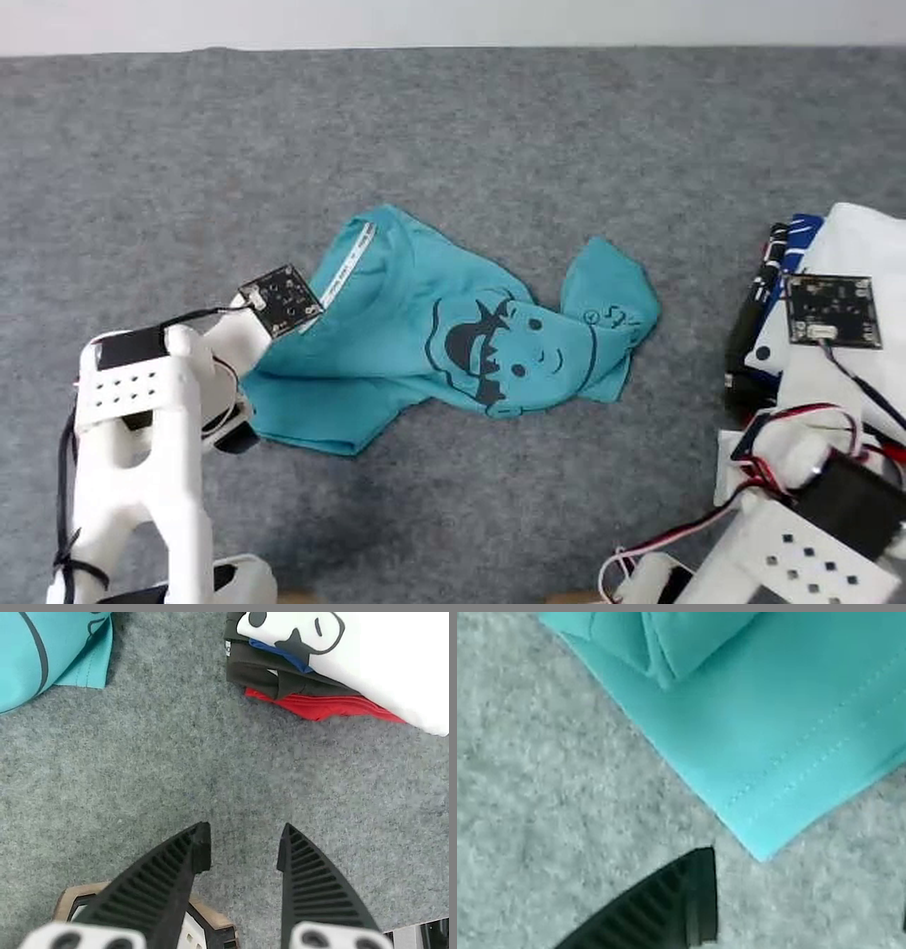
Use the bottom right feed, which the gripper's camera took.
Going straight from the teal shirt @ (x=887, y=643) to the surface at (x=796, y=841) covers 5.6 cm.
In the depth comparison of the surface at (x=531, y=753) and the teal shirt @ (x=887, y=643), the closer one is the teal shirt @ (x=887, y=643).
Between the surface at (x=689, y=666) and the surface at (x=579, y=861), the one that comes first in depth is the surface at (x=689, y=666).
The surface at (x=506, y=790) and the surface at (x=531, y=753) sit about 1.4 cm from each other.
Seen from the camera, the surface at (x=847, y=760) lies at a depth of 14.6 cm.
